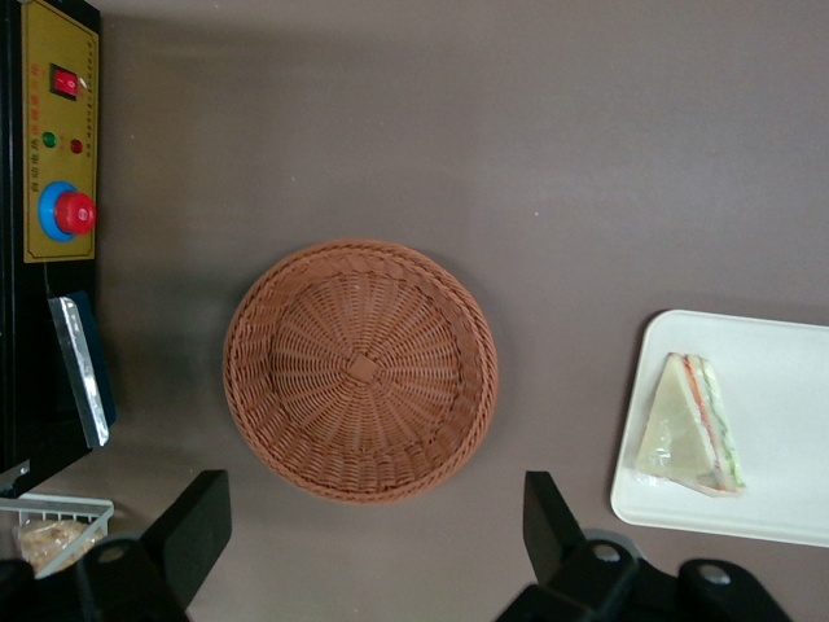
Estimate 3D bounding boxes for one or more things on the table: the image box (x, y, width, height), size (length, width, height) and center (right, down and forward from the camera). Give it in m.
round brown wicker basket: [224, 240, 273, 263]; [0.283, 0.281, 0.056]; [-0.058, 0.066, 0.558] m

